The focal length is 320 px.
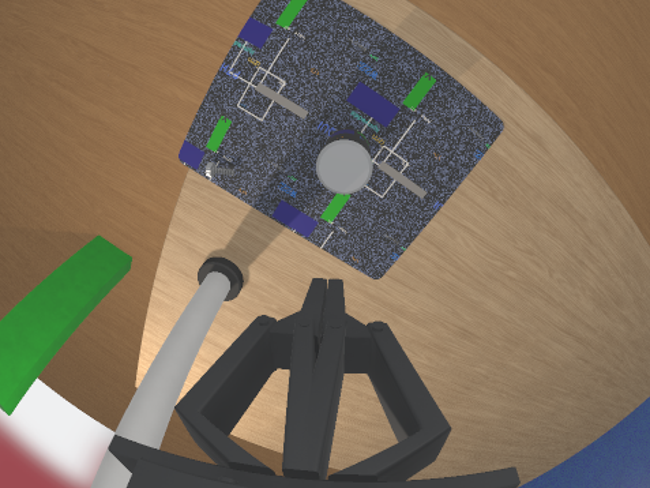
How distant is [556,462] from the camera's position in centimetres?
100.6

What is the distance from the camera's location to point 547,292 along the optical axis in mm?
559

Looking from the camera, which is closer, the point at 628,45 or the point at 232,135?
the point at 232,135

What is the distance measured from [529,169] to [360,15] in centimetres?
36.3

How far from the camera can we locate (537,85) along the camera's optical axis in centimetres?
106.3

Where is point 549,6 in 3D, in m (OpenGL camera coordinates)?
(0.950, 1.037, -0.876)

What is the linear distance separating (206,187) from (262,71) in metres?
0.214

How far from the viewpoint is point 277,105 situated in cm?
44.8

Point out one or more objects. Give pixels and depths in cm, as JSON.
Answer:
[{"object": "bolt", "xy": [215, 169], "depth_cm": 48.7}, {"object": "can", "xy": [345, 161], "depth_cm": 35.8}]

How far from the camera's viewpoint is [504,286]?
561mm

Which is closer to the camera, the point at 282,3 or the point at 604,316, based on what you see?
the point at 282,3

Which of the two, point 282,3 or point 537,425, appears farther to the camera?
point 537,425

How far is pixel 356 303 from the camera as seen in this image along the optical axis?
605 millimetres

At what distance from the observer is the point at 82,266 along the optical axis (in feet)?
4.626

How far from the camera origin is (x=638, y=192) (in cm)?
119.0

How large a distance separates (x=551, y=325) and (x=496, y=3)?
1.240 meters

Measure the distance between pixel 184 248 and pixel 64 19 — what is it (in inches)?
68.71

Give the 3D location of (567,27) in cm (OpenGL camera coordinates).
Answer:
(105.3, 96.4, -90.4)
